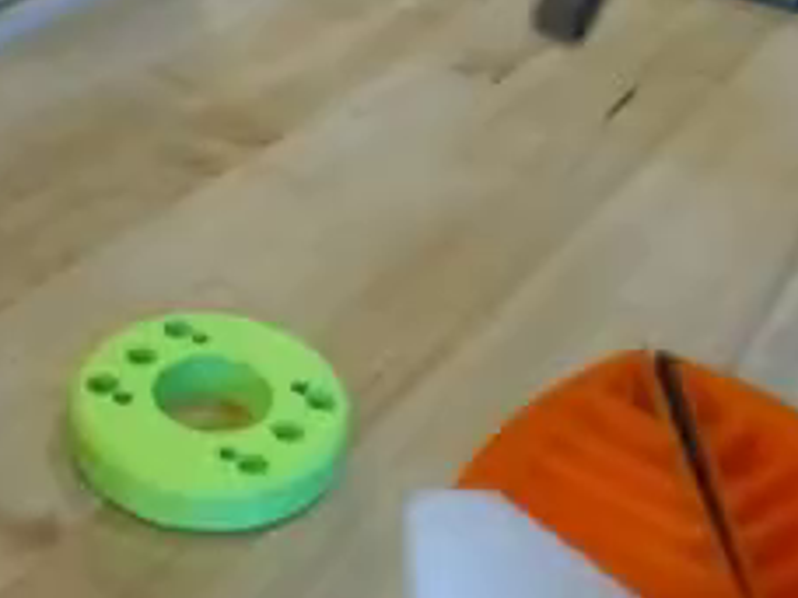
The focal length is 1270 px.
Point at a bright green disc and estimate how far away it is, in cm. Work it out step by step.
Location: (208, 400)
Opposite edges: (71, 423), (344, 423)
Size in the image = 344 - 71 = 273 px
True size ≈ 8.4 cm
Depth = focal length · true size / size in the image = 1270 · 8.4 / 273 = 39.1 cm
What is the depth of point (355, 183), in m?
0.558
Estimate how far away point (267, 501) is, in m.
0.381
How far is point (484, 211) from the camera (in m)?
0.558
